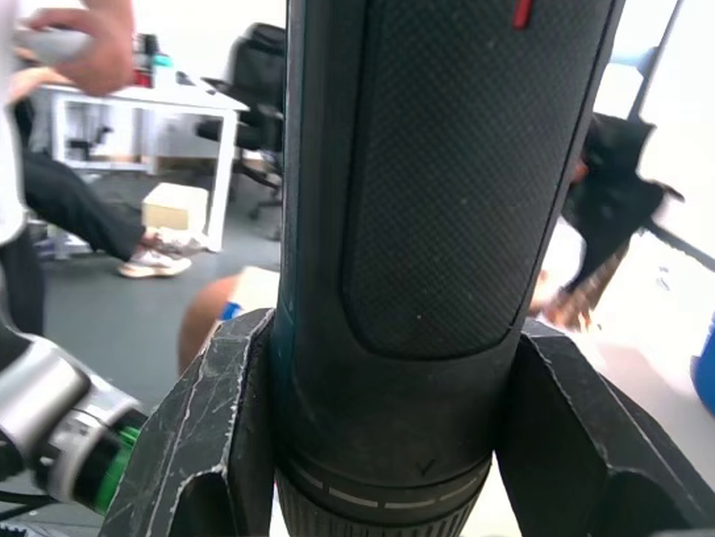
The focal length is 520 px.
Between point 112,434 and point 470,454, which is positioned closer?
point 470,454

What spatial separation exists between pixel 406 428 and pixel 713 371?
696 mm

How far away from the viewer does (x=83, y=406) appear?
27.7 cm

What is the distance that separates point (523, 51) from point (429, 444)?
0.052 meters

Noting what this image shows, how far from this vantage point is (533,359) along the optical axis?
7.4 cm

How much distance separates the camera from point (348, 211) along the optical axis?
0.189 feet

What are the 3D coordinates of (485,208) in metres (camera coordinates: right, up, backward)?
(0.014, 0.007, -0.058)

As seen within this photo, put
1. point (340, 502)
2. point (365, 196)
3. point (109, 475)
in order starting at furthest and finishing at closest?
point (109, 475)
point (340, 502)
point (365, 196)

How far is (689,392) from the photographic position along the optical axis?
25.75 inches

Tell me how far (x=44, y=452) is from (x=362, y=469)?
10.24 inches

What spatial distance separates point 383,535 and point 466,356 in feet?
0.110

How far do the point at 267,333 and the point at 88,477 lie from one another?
24.2 cm

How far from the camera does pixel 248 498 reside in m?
0.062

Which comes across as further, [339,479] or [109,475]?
[109,475]

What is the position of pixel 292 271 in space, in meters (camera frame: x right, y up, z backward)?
(-0.008, 0.000, -0.065)

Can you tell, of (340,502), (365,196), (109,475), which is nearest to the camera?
(365,196)

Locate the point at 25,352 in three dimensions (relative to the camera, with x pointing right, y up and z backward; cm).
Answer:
(-18.3, -4.6, -27.7)

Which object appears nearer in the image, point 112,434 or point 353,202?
point 353,202

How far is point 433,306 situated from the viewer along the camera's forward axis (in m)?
0.062

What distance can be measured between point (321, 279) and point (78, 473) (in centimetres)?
26.7

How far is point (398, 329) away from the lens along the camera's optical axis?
0.207ft

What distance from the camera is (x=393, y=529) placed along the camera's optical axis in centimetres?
7.9

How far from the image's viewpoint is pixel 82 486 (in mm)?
264
